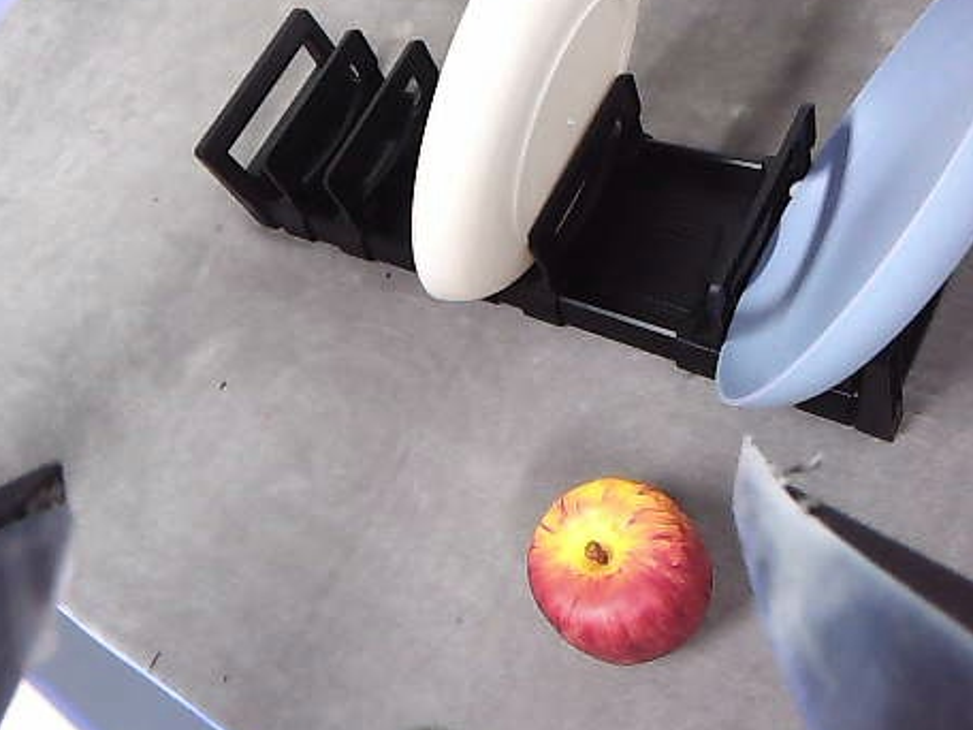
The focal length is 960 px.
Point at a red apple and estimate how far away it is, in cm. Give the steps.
Location: (621, 568)
Edge pixels: (542, 609), (696, 532)
Span in pixels = √((696 − 542)² + (609 − 532)²) = 172 px
Real span ≈ 6.9 cm
Distance from the camera = focal length × real span / span in pixels = 960 × 6.9 / 172 = 38.5 cm
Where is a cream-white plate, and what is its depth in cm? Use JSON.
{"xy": [525, 86], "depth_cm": 37.2}
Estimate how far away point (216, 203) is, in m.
0.670
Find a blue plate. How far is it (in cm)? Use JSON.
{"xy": [888, 205], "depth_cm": 41.0}
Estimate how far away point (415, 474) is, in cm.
50.2
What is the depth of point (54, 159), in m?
0.770
